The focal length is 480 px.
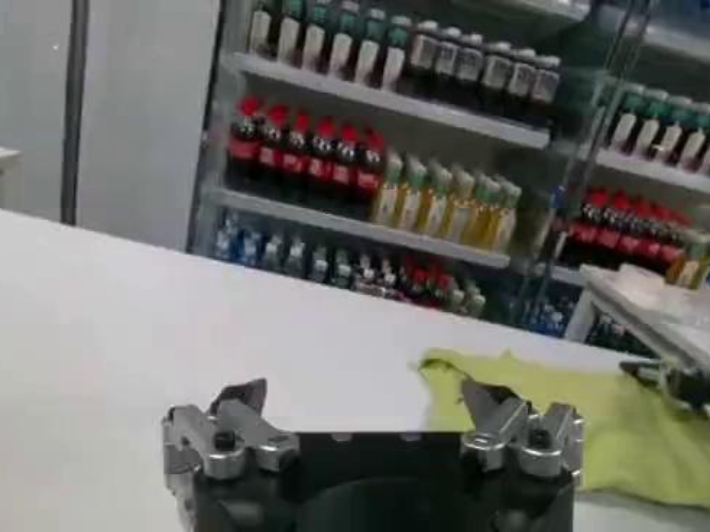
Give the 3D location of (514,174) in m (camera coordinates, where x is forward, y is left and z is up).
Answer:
(1.539, -0.505, 0.292)

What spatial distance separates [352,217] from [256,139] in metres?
0.343

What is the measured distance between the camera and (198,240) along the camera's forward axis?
4.353 ft

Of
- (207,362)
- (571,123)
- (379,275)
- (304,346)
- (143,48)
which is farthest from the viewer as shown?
(143,48)

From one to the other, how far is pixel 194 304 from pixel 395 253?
111.7 cm

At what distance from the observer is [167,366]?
415 mm

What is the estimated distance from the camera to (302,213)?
1.345 metres

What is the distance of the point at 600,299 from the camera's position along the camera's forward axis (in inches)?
48.81

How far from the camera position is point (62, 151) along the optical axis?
1833 millimetres

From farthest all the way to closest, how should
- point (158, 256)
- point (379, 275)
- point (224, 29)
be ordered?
1. point (379, 275)
2. point (224, 29)
3. point (158, 256)

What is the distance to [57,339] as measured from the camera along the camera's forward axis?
16.13 inches

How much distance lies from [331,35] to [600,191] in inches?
38.09

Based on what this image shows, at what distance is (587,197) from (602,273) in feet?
1.050

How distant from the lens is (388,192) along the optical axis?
137.9cm

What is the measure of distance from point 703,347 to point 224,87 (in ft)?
3.961

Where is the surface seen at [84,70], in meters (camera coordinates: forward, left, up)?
(1.770, 1.025, 0.743)

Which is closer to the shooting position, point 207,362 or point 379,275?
point 207,362

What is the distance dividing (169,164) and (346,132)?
854 mm

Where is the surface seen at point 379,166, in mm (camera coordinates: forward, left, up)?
(1374, -69, 283)

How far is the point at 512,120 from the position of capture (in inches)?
55.08

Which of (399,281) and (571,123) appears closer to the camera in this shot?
(571,123)

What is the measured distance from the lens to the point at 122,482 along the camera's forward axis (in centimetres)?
29.1

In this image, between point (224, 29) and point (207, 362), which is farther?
point (224, 29)
